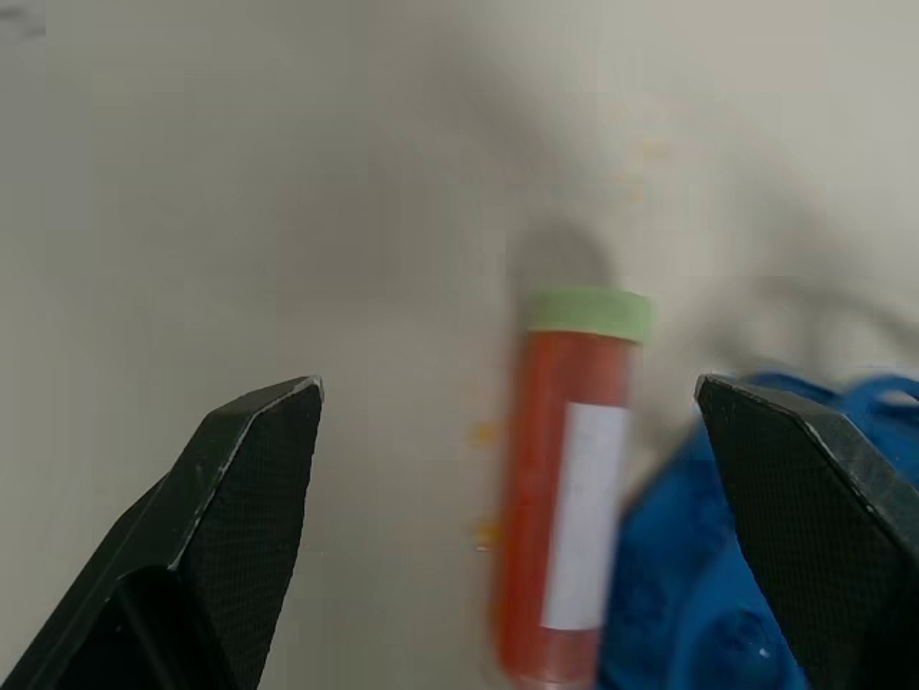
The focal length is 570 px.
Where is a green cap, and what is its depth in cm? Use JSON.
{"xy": [576, 309], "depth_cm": 15.4}
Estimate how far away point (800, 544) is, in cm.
7.1
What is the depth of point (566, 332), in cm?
15.3
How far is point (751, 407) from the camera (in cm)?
8.4
